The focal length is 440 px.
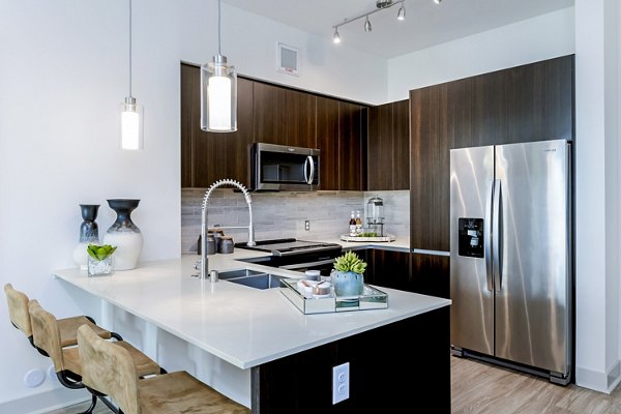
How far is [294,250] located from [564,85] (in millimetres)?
2260

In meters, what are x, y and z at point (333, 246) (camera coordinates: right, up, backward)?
(0.20, -0.35, -3.82)

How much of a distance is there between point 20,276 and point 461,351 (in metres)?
3.13

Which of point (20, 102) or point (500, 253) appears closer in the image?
point (20, 102)

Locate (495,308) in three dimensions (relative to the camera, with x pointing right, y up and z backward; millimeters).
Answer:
(1367, -754, -3250)

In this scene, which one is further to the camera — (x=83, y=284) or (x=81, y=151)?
(x=81, y=151)

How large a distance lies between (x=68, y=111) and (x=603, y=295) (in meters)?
3.59

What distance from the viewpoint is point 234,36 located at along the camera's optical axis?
11.6 ft

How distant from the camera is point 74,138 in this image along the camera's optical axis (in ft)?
8.93

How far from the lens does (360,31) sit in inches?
162

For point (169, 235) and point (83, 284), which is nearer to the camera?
point (83, 284)

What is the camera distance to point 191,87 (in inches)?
130

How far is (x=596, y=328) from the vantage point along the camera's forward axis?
2889 mm

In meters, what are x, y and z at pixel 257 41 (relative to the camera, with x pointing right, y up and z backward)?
(-0.45, 1.39, -3.71)

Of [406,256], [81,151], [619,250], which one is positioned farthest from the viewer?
[406,256]

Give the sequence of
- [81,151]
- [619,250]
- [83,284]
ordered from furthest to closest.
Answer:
[619,250] → [81,151] → [83,284]

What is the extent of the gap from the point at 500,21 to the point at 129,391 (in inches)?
160

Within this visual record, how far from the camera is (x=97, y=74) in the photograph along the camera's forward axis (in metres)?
2.82

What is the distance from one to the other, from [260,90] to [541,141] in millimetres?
2205

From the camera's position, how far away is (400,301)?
1840mm

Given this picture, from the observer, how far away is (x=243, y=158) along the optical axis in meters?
3.59

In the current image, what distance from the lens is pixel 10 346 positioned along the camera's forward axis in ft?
8.34

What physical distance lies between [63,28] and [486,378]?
3.62 m
